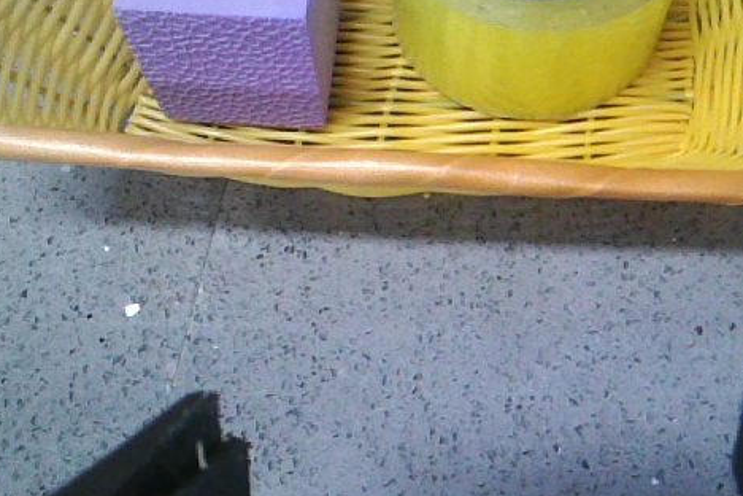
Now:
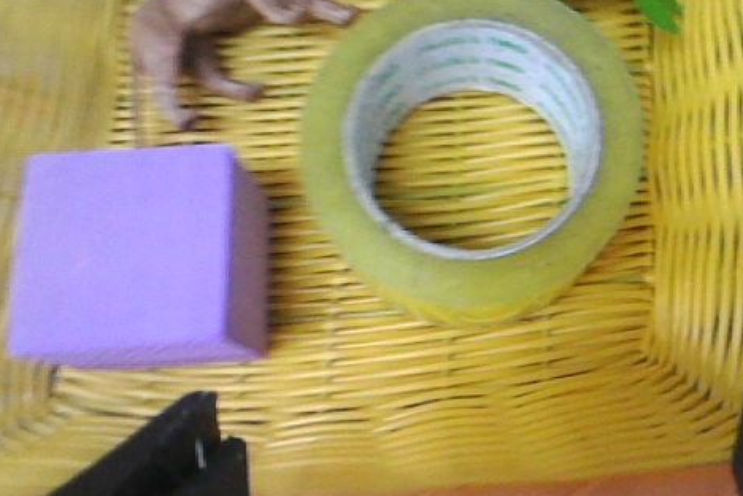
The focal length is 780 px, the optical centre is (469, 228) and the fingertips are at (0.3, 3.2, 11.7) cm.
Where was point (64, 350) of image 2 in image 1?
[163, 11]
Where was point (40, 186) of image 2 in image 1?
out of view
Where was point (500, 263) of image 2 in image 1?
[560, 2]
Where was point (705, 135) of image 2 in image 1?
out of view
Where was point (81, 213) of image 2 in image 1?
out of view
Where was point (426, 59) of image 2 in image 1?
out of view
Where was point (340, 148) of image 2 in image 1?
out of view
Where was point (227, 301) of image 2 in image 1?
out of view
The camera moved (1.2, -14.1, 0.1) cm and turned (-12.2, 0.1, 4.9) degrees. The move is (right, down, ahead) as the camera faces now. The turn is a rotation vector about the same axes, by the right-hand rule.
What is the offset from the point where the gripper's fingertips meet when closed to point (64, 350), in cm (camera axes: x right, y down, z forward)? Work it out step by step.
In image 1: (163, 11)
Lens distortion: small
Corrected for the turn = (163, 11) rotated by (12.2, -0.1, -4.9) degrees = (109, -152)
Disparity in y = -152 - 350 = -502 px
Pixels from centre = -152 - 228 = -380 px
Depth = (focal length * move down - pixels from centre * move ahead) / disparity = (780 * (-14.1) - (-380) * 0.1) / (-502) = (-10998 - (-38)) / (-502) = -10960 / (-502) = 21.8 cm
Right of the camera = (x - centre x) * depth / focal length = (64 - 469) * 21.8 / 780 = -11.3 cm
Down from the camera = (y - centre y) * depth / focal length = (350 - 228) * 21.8 / 780 = 3.4 cm
From the fingertips = (right, down, depth) - fingertips = (-11.3, 3.4, 21.8) - (0.3, 3.2, 11.7) = (-11.6, 0.2, 10.1) cm
Between the fingers? no
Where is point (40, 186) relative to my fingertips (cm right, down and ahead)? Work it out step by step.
In image 1: out of view, so can't triangulate
Depth by eye ~ 23.4 cm
Right of the camera ~ -12.7 cm
Down from the camera ~ -1.2 cm
From the fingertips = (right, down, depth) - fingertips = (-12.7, -1.2, 23.4) - (0.3, 3.2, 11.7) = (-13.0, -4.4, 11.7) cm
Between the fingers? no
